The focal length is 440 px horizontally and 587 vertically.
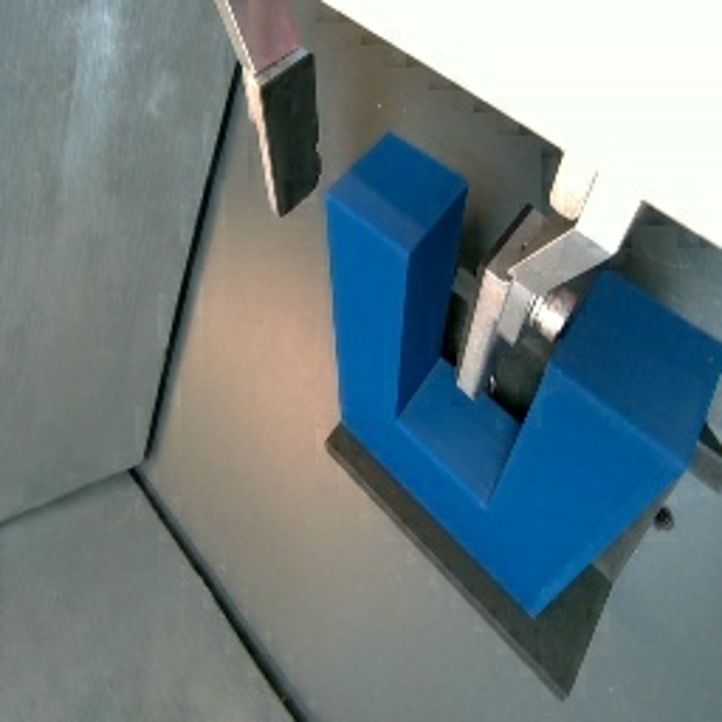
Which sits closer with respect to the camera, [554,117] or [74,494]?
[554,117]

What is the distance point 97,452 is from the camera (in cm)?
32.4

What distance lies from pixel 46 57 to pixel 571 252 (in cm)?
28.4

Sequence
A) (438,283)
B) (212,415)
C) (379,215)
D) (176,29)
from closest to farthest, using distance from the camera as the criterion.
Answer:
(379,215)
(438,283)
(176,29)
(212,415)

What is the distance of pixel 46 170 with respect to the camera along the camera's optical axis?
0.852 feet

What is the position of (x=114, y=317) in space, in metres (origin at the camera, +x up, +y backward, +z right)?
(0.022, -0.294, -0.161)

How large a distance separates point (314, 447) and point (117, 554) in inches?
7.04

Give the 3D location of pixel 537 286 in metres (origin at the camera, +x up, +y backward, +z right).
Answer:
(0.013, -0.102, 0.043)

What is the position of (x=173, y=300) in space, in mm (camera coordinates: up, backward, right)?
(30, -296, -121)

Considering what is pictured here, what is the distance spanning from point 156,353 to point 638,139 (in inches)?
12.00

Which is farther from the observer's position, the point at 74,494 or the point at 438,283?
the point at 74,494

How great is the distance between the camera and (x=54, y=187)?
0.263 meters

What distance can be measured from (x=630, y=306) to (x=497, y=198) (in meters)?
0.096

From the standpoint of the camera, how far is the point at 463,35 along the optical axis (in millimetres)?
73

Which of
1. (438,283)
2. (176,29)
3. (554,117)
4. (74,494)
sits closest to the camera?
(554,117)

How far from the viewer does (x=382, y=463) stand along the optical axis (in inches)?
7.79

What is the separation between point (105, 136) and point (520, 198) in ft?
0.769

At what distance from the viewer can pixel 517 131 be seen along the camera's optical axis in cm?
18.6

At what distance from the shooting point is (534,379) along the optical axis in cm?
18.3

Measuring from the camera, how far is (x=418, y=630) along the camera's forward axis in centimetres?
22.9

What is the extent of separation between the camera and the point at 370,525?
0.240 metres

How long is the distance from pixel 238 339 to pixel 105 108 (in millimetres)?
126

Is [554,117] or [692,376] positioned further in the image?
[692,376]
